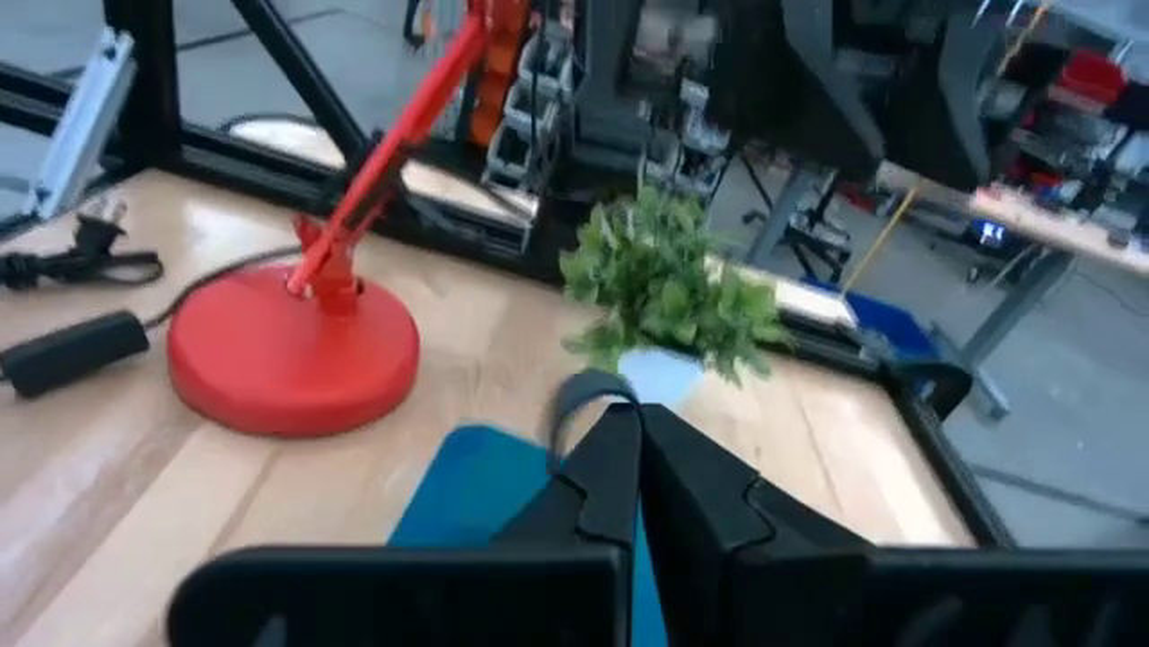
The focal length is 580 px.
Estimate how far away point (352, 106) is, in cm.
286.3
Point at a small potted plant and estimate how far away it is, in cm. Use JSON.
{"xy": [688, 311], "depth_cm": 36.0}
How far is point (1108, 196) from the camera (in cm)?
266.7
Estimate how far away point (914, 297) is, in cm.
313.1
